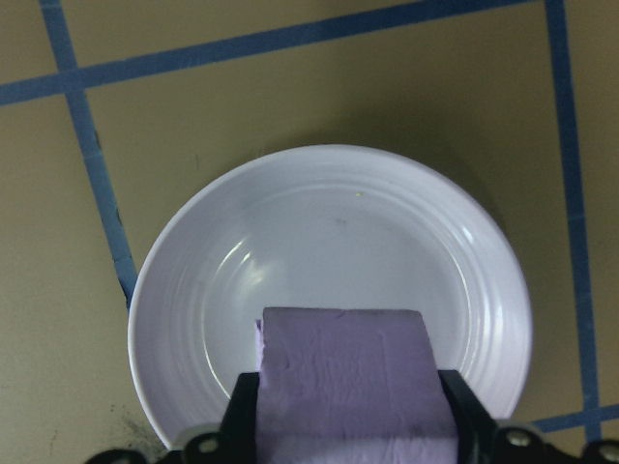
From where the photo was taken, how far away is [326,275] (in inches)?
9.39

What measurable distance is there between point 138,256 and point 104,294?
2.8cm

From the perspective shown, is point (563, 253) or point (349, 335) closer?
point (349, 335)

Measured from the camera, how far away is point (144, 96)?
0.22 m

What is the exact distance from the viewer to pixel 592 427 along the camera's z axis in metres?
0.27

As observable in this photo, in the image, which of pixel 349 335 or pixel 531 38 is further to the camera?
pixel 531 38

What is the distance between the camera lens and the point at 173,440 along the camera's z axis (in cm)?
23.0

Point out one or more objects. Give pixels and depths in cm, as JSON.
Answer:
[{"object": "plate", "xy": [329, 223], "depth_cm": 23.3}, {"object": "purple block", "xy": [347, 372], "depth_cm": 13.5}]

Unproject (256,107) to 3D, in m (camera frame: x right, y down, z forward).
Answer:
(-0.029, -0.061, 0.225)

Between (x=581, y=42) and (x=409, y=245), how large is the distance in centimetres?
13.4

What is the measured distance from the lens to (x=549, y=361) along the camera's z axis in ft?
0.84

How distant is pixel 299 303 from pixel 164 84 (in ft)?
0.43

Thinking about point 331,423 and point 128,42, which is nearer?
point 331,423

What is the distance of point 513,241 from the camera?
242 mm

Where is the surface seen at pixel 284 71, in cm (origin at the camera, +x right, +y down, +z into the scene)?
(-1.5, -7.9, 22.2)

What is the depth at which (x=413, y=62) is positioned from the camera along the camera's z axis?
0.733 ft

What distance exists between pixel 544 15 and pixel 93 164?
23.8cm

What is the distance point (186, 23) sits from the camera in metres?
0.22
